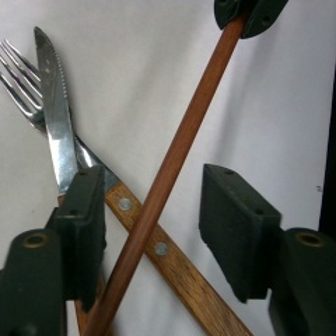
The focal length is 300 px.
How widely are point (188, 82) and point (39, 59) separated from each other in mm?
88

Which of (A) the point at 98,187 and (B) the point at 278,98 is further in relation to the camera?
(B) the point at 278,98

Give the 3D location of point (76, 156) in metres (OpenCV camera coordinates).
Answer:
(-0.049, -0.006, 0.156)

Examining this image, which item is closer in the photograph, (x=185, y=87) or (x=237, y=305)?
(x=237, y=305)

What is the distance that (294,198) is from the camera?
0.543ft

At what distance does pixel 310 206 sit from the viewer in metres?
0.165

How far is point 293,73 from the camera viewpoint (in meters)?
0.186

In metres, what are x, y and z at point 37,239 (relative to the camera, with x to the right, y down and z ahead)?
(-0.030, 0.016, 0.065)

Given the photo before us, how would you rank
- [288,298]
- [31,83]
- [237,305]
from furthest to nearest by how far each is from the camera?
[31,83], [237,305], [288,298]

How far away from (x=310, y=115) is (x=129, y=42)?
4.44 inches

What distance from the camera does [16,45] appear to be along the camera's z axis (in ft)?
0.589

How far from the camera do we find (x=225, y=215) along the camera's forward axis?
0.086 meters

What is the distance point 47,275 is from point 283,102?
163 millimetres

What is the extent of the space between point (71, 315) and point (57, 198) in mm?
55

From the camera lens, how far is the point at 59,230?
0.069 metres

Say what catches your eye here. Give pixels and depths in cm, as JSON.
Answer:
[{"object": "fork", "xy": [14, 79], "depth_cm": 17.2}, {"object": "serrated knife", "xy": [55, 118], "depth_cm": 16.0}]

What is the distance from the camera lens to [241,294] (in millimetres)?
79

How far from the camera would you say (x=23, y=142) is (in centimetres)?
16.3
